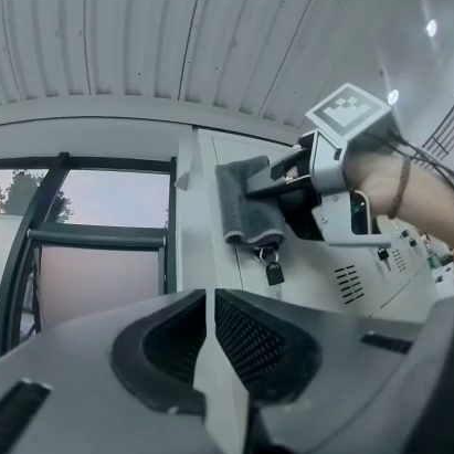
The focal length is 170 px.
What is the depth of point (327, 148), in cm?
12.8
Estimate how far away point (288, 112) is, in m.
1.388
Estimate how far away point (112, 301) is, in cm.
77.3
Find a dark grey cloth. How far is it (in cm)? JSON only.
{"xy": [253, 222], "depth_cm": 20.6}
